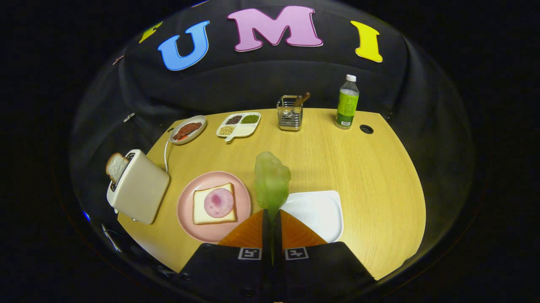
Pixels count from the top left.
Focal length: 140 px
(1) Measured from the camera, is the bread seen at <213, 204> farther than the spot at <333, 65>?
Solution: nope
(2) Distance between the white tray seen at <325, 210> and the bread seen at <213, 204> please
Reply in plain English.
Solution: Straight-line distance, the white tray seen at <325, 210> to the bread seen at <213, 204>: 239 mm.
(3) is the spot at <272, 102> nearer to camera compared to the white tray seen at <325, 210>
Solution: nope
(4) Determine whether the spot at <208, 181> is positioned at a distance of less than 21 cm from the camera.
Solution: nope
